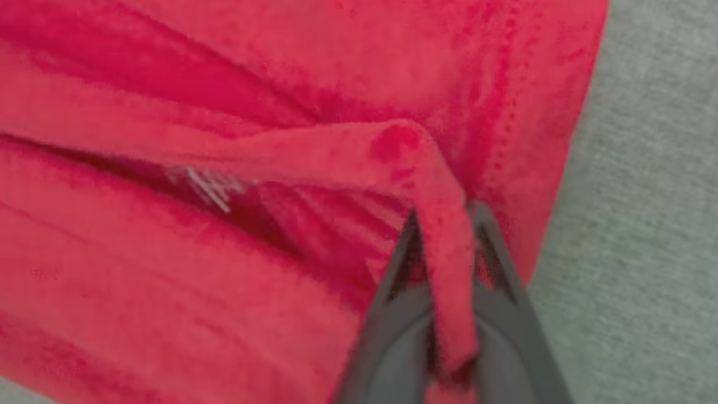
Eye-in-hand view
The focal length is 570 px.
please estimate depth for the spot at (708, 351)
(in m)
0.113 m.

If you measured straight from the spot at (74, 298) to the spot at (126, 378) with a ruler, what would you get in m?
0.022 m.

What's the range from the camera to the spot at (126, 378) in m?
0.139 m.

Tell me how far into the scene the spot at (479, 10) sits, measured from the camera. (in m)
0.110 m.

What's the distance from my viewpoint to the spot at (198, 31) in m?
0.122 m.

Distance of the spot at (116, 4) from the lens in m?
0.126 m.

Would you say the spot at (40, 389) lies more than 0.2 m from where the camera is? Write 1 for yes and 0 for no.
0

